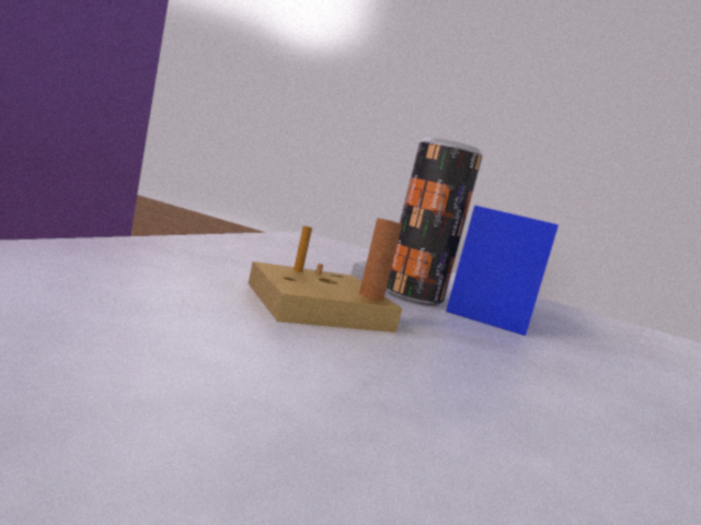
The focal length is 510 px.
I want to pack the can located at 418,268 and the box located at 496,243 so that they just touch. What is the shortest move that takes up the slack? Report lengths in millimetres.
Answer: 6
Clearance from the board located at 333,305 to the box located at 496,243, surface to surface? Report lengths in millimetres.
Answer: 82
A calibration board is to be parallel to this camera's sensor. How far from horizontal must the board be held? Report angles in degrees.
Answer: 81
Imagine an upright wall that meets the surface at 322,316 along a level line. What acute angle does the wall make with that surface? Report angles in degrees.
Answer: 0
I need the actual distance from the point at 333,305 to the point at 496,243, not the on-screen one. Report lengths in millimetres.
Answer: 163
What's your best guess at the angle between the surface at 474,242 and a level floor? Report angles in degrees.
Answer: 90
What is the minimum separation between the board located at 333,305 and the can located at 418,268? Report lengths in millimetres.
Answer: 47
